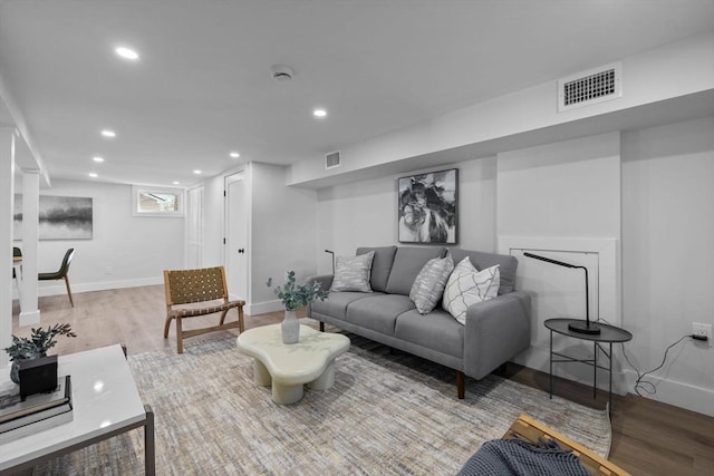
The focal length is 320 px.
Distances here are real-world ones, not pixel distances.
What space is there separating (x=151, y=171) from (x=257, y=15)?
189 inches

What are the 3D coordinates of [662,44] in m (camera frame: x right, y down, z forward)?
(1.69, -1.08, 1.80)

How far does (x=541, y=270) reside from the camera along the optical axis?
8.87ft

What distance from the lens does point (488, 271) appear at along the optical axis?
2.47m

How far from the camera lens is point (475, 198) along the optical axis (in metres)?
3.25

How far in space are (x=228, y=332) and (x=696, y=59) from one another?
438cm

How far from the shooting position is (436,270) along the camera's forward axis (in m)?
2.79

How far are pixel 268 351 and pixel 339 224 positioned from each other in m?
2.83

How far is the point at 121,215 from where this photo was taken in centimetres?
671

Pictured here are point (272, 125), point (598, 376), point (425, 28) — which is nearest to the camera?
point (425, 28)

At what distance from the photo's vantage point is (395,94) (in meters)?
2.45

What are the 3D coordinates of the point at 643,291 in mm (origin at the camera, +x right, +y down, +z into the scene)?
(2066, 387, 2334)

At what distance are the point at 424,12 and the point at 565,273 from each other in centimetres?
217

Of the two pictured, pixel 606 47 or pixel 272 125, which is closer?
pixel 606 47

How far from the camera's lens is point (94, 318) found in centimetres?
438

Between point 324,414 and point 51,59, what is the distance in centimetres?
273

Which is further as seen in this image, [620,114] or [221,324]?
[221,324]

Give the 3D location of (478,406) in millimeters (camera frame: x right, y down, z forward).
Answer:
(803, 1117, 2145)

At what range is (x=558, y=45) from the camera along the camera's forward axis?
5.93 feet

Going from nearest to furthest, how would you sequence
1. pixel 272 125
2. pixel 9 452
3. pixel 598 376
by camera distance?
pixel 9 452
pixel 598 376
pixel 272 125

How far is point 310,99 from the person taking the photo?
8.31 ft

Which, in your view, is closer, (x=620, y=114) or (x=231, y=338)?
(x=620, y=114)

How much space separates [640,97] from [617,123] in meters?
0.32
